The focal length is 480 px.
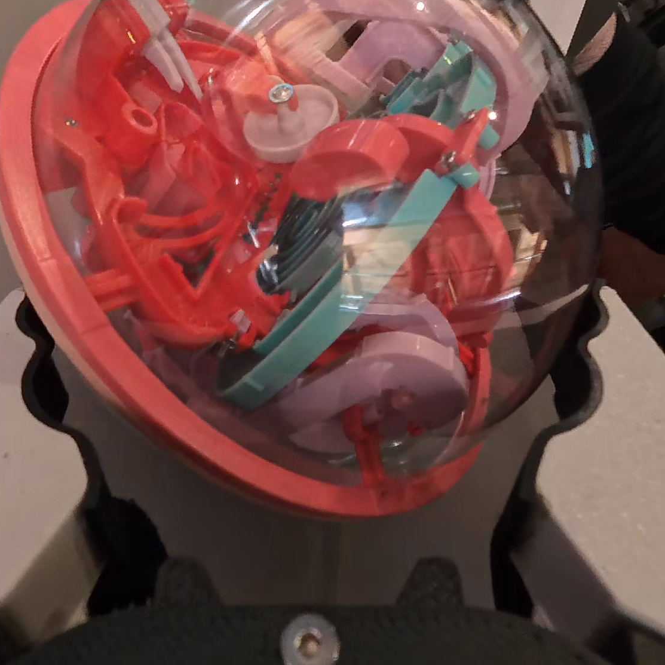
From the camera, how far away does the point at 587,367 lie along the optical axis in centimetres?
9.4

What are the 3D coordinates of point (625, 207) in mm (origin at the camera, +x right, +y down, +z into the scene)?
(241, -105, 405)

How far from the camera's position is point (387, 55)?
100mm

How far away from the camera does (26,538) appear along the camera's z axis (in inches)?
2.46

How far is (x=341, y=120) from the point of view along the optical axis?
0.09 meters

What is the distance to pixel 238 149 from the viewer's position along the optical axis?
92 mm

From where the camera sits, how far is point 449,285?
9.5cm

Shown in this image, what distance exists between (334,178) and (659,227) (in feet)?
1.42

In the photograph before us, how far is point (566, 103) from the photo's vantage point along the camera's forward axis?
11.0 cm

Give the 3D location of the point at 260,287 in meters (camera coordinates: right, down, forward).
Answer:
(-0.014, -0.009, 0.091)

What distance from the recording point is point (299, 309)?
0.10 m

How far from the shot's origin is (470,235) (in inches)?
3.78

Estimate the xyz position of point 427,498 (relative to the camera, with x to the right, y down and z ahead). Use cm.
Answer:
(2.2, 3.9, 11.7)

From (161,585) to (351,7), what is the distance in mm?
110
